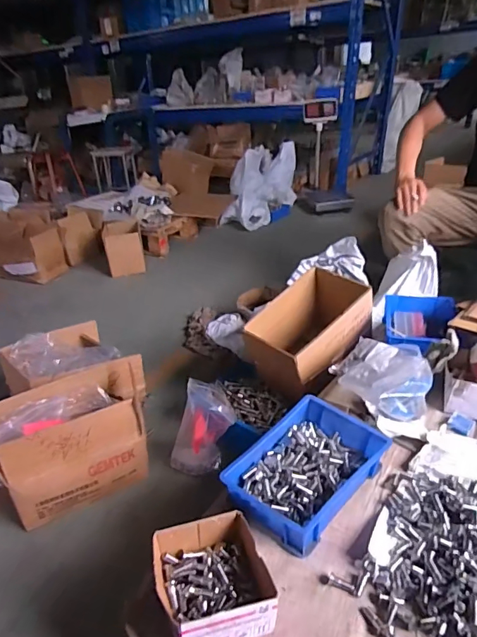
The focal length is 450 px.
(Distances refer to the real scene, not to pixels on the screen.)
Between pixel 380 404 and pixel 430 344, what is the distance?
0.228 m

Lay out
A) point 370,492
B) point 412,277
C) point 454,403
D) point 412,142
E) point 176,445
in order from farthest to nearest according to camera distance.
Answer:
point 412,142
point 412,277
point 176,445
point 454,403
point 370,492

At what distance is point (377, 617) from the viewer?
0.570m

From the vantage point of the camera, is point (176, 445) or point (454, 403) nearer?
point (454, 403)

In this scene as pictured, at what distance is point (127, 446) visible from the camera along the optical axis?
113.2 cm

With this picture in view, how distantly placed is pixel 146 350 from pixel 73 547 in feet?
3.109

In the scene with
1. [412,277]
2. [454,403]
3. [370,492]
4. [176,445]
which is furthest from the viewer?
[412,277]

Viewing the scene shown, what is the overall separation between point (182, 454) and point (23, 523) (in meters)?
0.444

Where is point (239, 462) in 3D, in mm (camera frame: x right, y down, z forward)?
(1, 255, 758)

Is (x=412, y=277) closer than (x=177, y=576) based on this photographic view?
No

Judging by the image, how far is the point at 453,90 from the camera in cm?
187.1

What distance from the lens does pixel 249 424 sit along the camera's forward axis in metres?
1.253

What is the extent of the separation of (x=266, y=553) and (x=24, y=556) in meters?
0.745

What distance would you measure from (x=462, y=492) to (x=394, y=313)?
0.644 metres

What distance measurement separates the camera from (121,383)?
53.99 inches

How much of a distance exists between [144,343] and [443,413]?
1.299 metres

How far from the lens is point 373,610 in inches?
23.16

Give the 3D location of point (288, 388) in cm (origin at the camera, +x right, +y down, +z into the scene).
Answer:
(14.7, 21.9, 135.2)

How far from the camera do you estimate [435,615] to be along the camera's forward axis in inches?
22.29

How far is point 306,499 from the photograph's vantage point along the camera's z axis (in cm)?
71.7

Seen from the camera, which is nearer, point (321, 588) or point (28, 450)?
point (321, 588)

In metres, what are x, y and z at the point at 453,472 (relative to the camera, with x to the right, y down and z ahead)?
(0.381, 0.278, 0.800)

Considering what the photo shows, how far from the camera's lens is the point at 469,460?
827 millimetres
